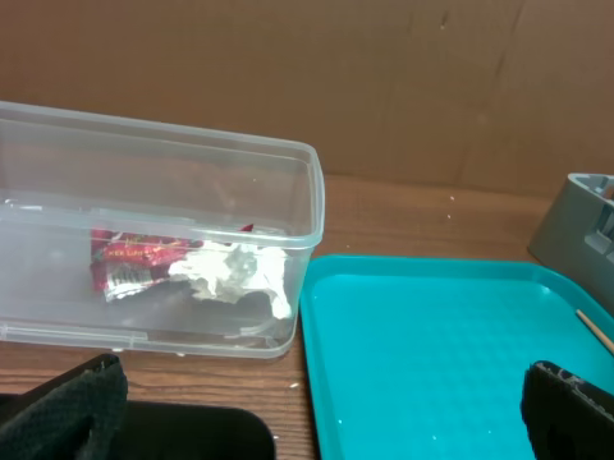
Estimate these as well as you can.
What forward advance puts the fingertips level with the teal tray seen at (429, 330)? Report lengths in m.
0.217m ahead.
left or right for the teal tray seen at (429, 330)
From what I can see, right.
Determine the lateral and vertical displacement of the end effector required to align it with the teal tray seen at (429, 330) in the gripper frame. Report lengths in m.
It's 0.090m right and 0.165m down in the gripper's frame.
